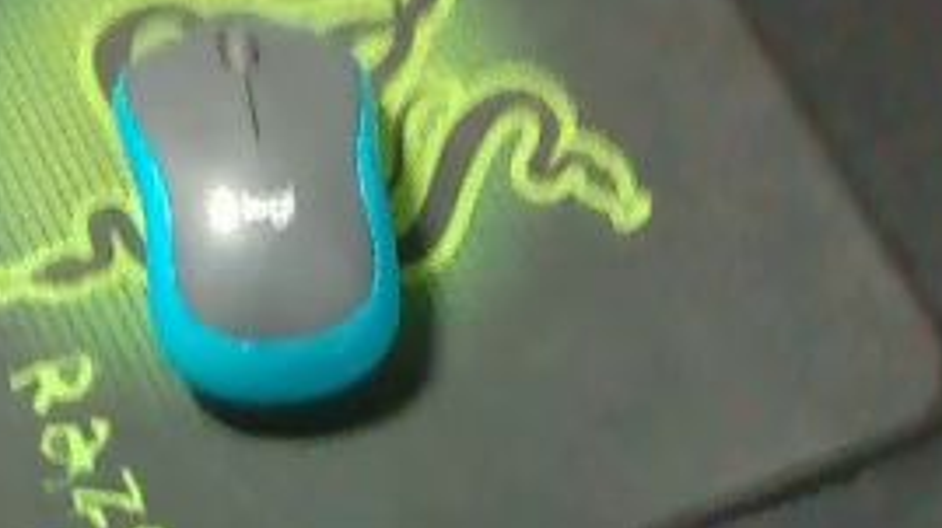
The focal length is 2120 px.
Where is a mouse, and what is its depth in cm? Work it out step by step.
Location: (246, 113)
Opposite edges: (142, 233), (387, 188)
Size in the image = √((387 − 142)² + (233 − 188)²) = 249 px
True size ≈ 5.4 cm
Depth = focal length × true size ÷ size in the image = 2120 × 5.4 ÷ 249 = 46.0 cm
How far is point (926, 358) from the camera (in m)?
0.48
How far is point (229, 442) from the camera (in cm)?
47.2
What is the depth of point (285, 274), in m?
0.45
